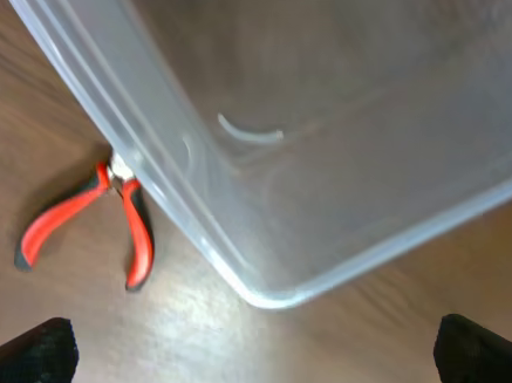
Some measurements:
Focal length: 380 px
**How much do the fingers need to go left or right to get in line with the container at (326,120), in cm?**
Should be 4.0 centimetres to the right.

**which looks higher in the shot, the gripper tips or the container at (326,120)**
The container at (326,120) is higher in the shot.

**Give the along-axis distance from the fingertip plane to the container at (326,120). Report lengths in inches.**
It's 6.0 inches.

